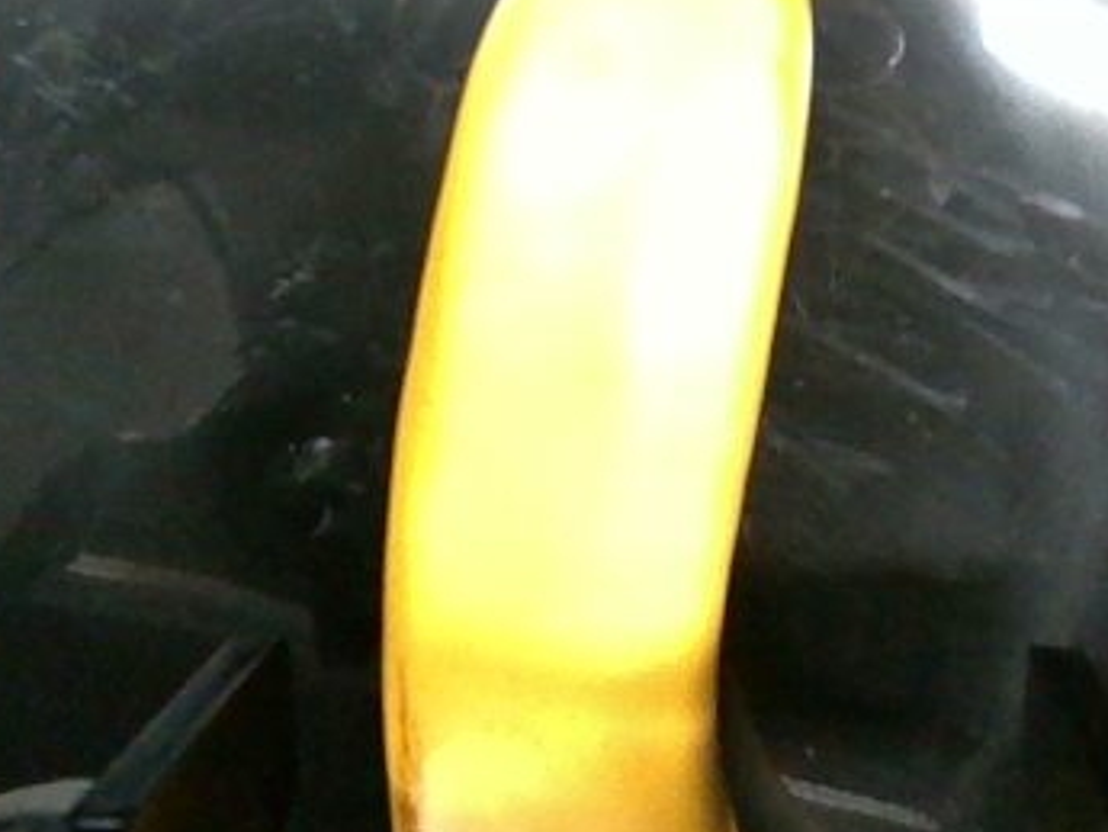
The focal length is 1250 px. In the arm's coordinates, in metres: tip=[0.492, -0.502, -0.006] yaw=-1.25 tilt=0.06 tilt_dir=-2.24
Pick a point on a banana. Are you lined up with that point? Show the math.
Banana: at (602, 393)
Where the gripper would land: (657, 715)
Offset right in the image: about -0.002 m
Offset up in the image: about 0.055 m
Image right, in the arm's axes = (cos(yaw), sin(yaw)) = (cos(-1.25), sin(-1.25)) = (0.315, -0.949)
Image up, in the arm's axes = (-sin(yaw), cos(yaw)) = (0.949, 0.315)
Move = offset right * image right + offset up * image up = -0.002 * (0.315, -0.949) + 0.055 * (0.949, 0.315) = (0.052, 0.019) m
Target = tip + move = (0.492, -0.502) + (0.052, 0.019) = (0.544, -0.483) m
Distance to move = sqrt(0.052^2 + 0.019^2) = 0.055 m
Lined up (within 0.02 m)? 0.055 >= 0.02, so no
